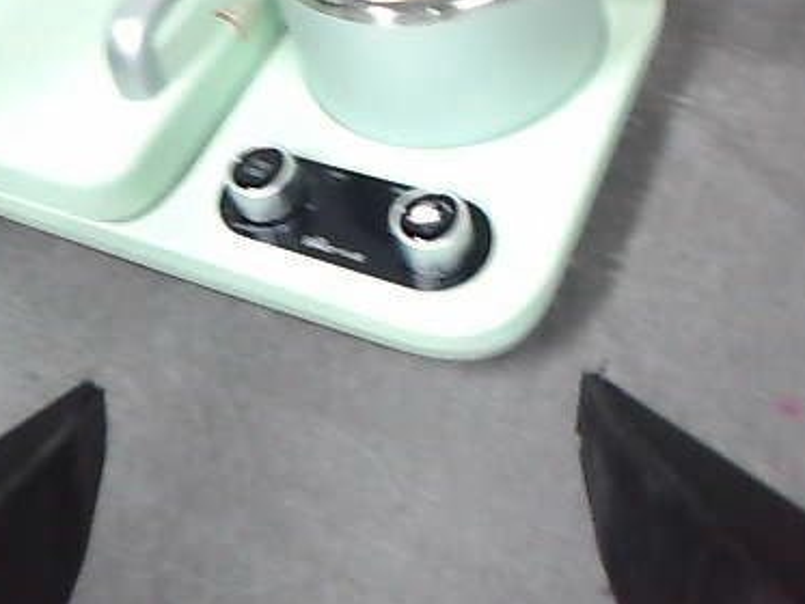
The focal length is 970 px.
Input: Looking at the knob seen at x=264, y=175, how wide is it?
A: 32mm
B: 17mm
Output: A: 32mm
